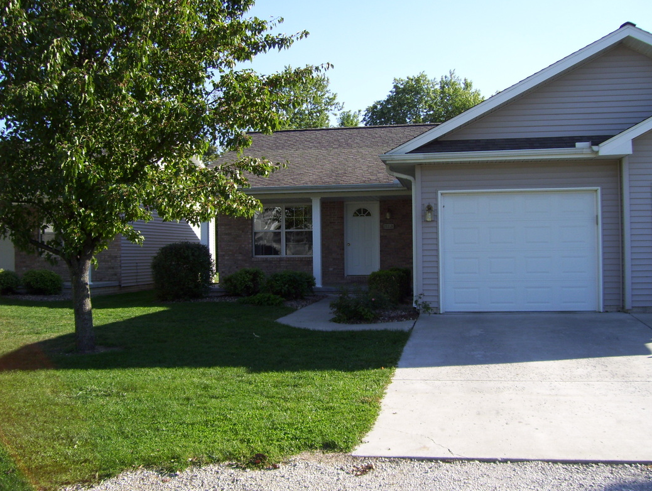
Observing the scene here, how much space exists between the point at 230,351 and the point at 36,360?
101 inches

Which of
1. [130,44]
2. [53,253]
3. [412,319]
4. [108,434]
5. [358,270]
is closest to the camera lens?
[108,434]

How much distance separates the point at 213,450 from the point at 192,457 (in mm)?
166

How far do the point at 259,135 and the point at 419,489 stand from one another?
1594 cm

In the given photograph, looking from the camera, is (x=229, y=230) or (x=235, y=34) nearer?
(x=235, y=34)

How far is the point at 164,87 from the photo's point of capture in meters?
7.94

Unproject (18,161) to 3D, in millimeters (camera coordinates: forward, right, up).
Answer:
(7134, -3746, 1022)

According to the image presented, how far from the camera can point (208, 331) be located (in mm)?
9775

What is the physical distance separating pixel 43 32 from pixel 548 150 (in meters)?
7.70

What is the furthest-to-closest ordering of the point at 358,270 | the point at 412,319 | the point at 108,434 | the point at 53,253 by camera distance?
the point at 358,270 > the point at 412,319 > the point at 53,253 > the point at 108,434

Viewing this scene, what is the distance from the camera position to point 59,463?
4.37 metres

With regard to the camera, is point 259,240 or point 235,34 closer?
point 235,34

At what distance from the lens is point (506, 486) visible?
3942mm

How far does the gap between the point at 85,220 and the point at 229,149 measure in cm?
216

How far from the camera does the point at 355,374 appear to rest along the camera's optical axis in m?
6.66

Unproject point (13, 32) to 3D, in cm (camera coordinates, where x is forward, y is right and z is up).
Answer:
(666, -356, 243)

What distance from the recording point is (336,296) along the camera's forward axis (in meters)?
14.5

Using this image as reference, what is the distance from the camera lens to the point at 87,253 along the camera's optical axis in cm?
825

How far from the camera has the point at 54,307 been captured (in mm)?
13432

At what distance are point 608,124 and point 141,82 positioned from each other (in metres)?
8.10

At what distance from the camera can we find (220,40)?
7.88m

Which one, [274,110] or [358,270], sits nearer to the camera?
[274,110]

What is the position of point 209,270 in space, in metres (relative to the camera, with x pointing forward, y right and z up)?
(14.46, -2.88, -0.63)
